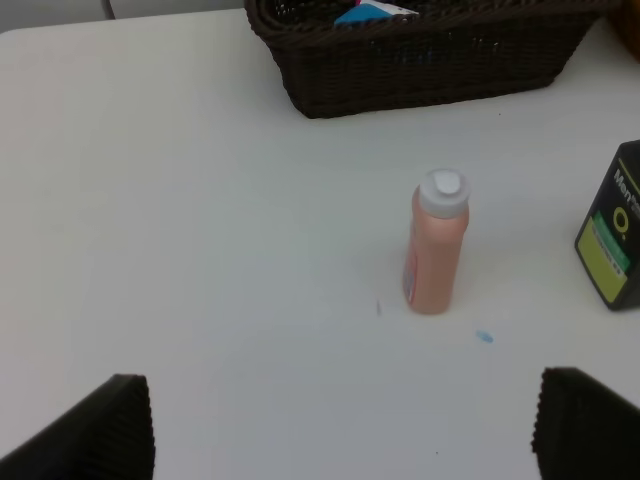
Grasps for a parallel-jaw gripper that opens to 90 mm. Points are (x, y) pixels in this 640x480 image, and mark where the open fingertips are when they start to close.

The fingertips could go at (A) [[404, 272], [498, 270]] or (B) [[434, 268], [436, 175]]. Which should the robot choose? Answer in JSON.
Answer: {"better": "B", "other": "misses"}

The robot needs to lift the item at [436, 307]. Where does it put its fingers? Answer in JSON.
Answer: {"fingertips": [[395, 224], [482, 218]]}

